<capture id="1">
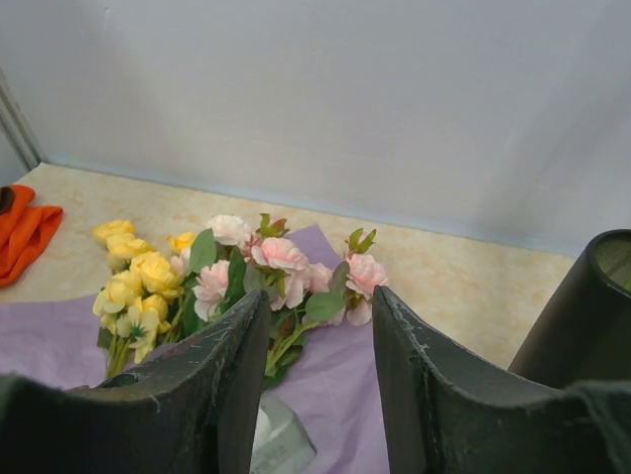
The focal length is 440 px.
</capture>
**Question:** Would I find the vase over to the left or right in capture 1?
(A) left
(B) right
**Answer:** B

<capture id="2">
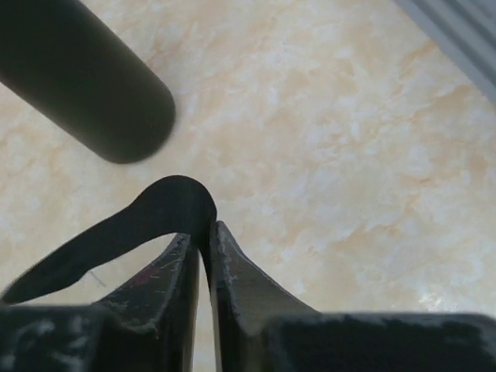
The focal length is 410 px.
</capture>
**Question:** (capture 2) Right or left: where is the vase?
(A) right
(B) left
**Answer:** B

